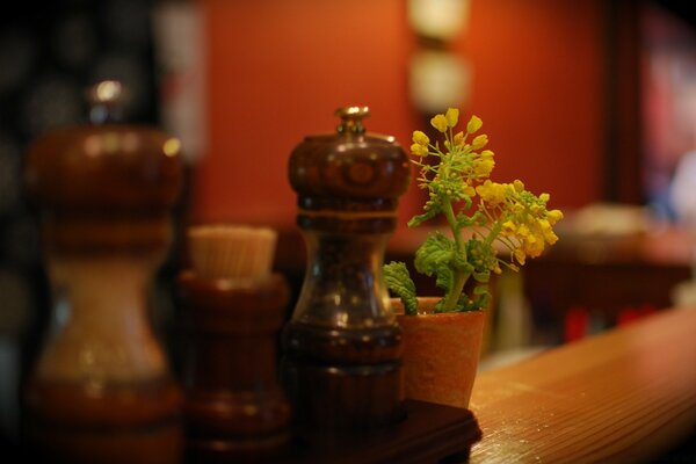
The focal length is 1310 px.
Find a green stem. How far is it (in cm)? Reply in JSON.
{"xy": [459, 249], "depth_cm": 66.7}
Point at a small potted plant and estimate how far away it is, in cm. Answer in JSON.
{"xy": [461, 256], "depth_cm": 66.5}
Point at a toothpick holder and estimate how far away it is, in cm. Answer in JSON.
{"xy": [232, 367], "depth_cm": 55.0}
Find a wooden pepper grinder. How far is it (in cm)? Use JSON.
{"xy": [346, 278], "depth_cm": 60.8}
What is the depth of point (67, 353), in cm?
51.0
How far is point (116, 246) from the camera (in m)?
0.51
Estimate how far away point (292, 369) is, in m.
0.61
